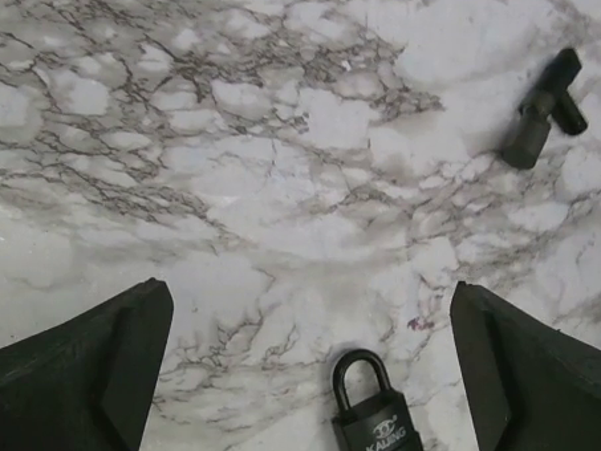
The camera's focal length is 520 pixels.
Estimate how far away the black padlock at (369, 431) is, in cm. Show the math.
Real span ≈ 5.4 cm
Edge pixels: (338, 440), (411, 421)
Span in pixels = sqrt((411 - 338)^2 + (440 - 421)^2) = 75 px
Depth = focal length * real span / span in pixels = 520 * 5.4 / 75 = 37.4 cm
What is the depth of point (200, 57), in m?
0.321
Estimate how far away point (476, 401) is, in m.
0.129
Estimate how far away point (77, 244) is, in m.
0.288
